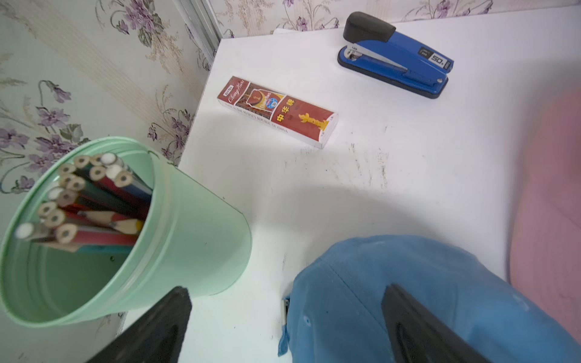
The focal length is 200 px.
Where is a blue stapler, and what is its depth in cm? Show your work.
Position in the image: (384, 54)
Opposite edges: (343, 35), (446, 74)
Size in the image = sqrt((446 - 343)**2 + (74 - 35)**2) = 110 px
True size ~ 14.1 cm
Distance from the camera = focal length * true size / size in the image = 200 * 14.1 / 110 = 25.6 cm
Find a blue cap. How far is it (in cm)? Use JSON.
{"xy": [336, 329], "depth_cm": 12.1}
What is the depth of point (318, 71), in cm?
33.2
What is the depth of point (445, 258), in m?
0.134
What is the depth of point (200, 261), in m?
0.157
